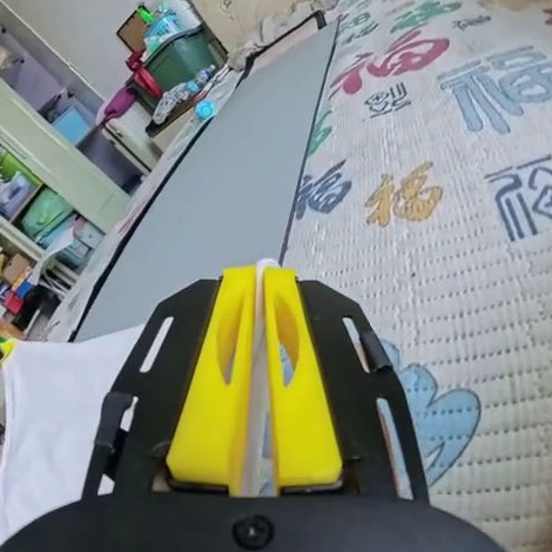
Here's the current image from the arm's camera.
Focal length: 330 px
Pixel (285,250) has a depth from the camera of 39.7 cm.
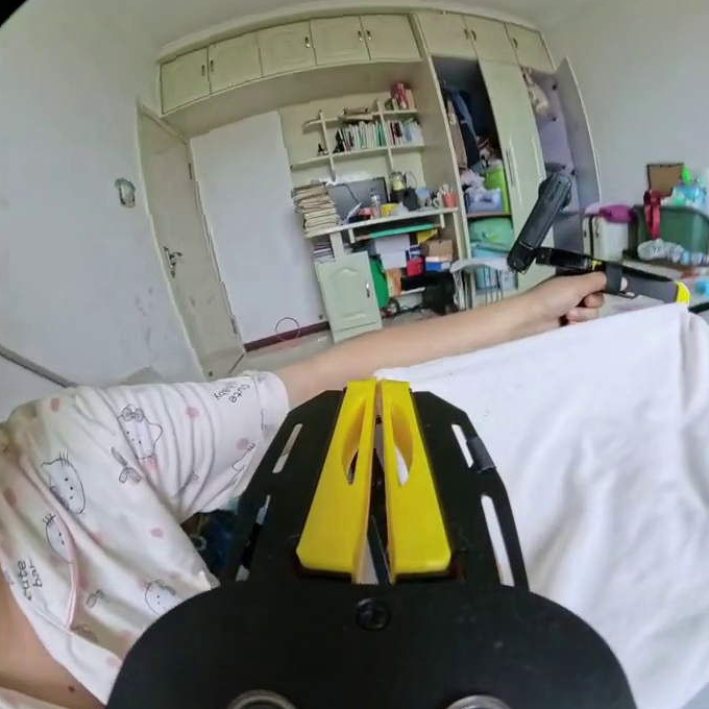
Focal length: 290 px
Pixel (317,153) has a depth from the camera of 314.8 cm.
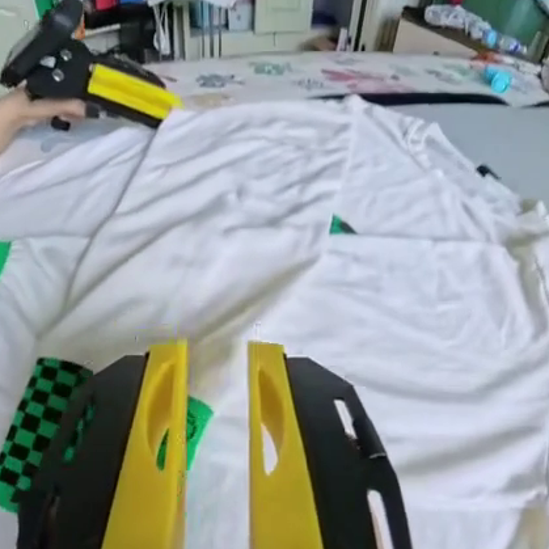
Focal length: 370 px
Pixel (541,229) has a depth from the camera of 48.6 cm.
